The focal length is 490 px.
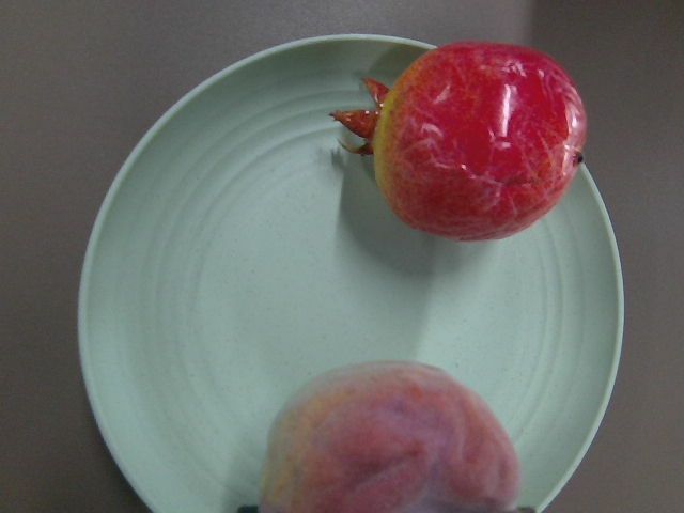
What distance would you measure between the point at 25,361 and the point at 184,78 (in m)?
0.139

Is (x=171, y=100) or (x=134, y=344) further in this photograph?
(x=171, y=100)

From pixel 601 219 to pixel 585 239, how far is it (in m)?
0.012

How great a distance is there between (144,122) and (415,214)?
12.7cm

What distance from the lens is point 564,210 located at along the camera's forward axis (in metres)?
0.235

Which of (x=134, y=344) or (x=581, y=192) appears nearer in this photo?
(x=134, y=344)

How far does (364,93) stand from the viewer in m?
0.223

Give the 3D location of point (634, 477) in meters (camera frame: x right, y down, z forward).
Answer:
(0.154, 0.117, 0.258)

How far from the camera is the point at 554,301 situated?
23.9 centimetres

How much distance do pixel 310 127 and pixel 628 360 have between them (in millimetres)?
205

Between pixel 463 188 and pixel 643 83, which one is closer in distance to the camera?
pixel 463 188

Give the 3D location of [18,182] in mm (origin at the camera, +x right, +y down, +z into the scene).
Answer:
(-136, -30, 206)

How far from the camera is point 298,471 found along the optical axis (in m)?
0.160

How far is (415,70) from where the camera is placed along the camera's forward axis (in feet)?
0.593

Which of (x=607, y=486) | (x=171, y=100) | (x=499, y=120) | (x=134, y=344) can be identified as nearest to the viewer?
(x=499, y=120)

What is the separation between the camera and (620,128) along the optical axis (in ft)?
0.869

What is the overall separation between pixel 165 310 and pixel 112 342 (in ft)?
0.077

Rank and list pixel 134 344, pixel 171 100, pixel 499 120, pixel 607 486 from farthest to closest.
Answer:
pixel 607 486, pixel 171 100, pixel 134 344, pixel 499 120

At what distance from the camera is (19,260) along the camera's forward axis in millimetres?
205

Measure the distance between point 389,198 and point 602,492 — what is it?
7.71 inches

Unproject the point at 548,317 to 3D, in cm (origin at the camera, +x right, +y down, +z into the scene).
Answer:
(10.0, 3.1, 23.9)

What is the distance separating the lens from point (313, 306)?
0.223 metres

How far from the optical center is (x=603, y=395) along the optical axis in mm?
223
